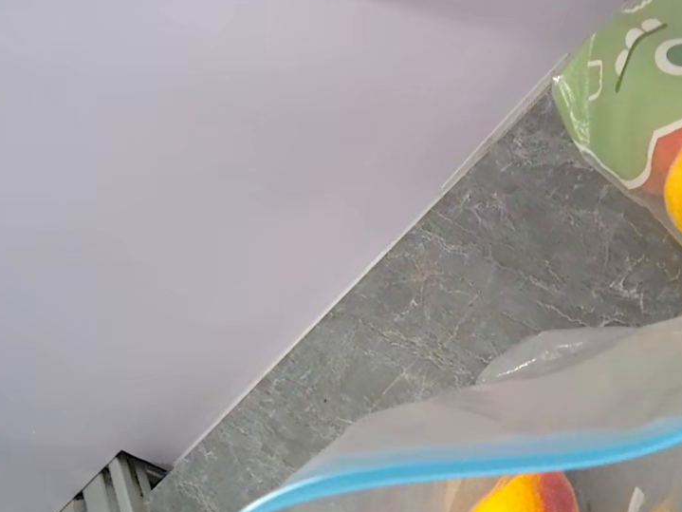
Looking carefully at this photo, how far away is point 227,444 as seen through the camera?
57.6 cm

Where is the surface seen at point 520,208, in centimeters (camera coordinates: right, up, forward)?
(14.5, 3.8, 51.3)

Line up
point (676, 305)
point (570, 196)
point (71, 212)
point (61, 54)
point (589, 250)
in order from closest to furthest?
point (676, 305) < point (589, 250) < point (570, 196) < point (61, 54) < point (71, 212)

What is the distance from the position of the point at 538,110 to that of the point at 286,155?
0.217m

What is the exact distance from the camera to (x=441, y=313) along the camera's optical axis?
50.3 centimetres

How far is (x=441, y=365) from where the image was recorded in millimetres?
472

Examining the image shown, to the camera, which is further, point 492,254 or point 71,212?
point 71,212

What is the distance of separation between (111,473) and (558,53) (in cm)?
54.5

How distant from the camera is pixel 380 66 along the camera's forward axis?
57.7 cm

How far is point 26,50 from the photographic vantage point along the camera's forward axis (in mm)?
513

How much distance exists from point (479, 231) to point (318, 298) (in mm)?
180

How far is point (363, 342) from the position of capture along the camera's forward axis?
0.540 meters

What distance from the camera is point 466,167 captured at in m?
0.626

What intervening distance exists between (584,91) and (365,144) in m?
0.212

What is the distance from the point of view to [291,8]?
1.784 feet

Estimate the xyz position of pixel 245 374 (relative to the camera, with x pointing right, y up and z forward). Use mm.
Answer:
(-81, -105, 648)

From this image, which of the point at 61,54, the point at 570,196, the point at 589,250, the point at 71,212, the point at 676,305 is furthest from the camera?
the point at 71,212

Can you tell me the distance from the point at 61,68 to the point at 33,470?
0.314m

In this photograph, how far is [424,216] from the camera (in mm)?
634

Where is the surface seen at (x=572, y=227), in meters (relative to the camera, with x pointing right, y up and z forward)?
(0.173, 0.023, 0.467)

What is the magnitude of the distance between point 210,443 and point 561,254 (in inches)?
13.16

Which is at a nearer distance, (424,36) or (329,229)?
(424,36)

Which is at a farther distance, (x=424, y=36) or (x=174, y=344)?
(x=174, y=344)
